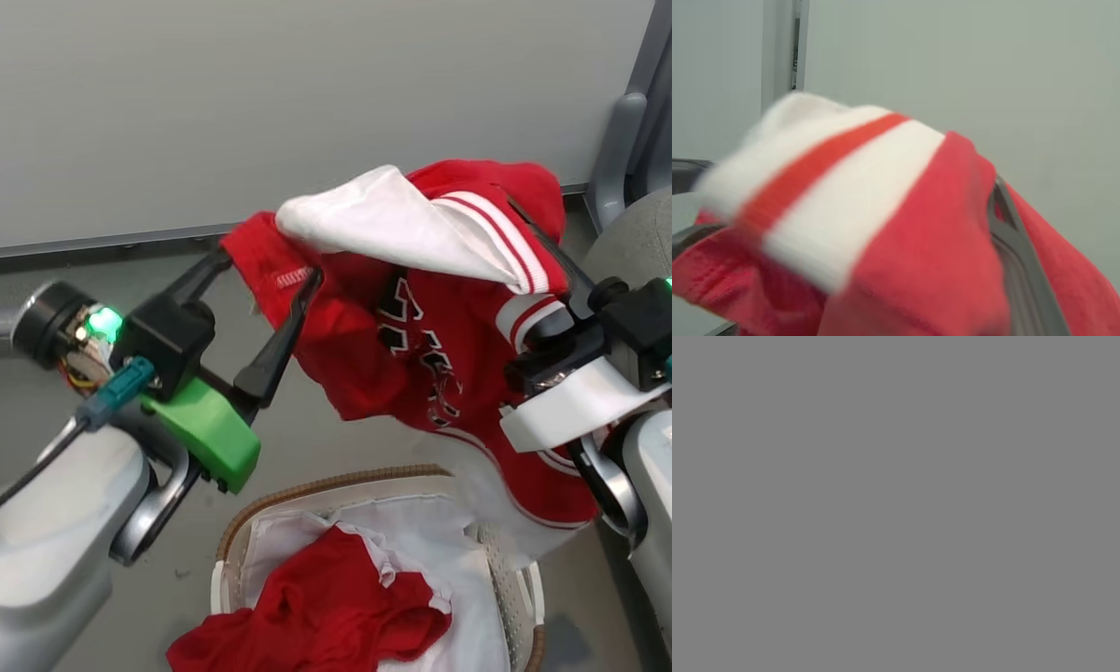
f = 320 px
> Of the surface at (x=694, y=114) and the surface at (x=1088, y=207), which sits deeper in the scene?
The surface at (x=694, y=114) is farther.
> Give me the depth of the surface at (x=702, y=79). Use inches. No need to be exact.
I'd say 25 in.
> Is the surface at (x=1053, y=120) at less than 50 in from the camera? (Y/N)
Y
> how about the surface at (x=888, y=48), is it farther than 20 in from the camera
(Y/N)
Y
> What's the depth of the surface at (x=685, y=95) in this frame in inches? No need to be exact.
24 in from the camera.
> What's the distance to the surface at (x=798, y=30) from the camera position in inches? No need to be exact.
Its depth is about 30 in.
